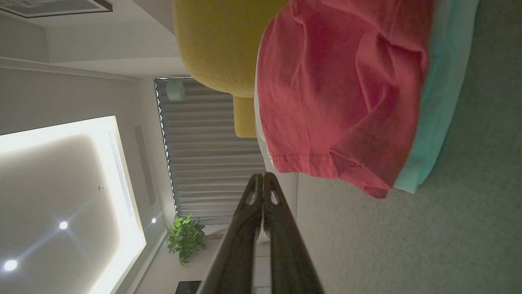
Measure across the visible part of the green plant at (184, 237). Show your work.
Real size ≈ 63.9 cm
Opposite edges: (173, 224), (197, 251)
Size in the image = √((197 - 173)² + (251 - 224)²) = 36 px
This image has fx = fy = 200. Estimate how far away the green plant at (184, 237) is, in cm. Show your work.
Depth = focal length × real size / size in the image = 200 × 63.9 / 36 = 355.0 cm
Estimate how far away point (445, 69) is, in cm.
10.7
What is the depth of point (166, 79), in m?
3.502
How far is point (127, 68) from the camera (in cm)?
224.5
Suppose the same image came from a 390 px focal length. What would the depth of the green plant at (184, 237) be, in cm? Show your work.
Depth = focal length × real size / size in the image = 390 × 63.9 / 36 = 692.2 cm
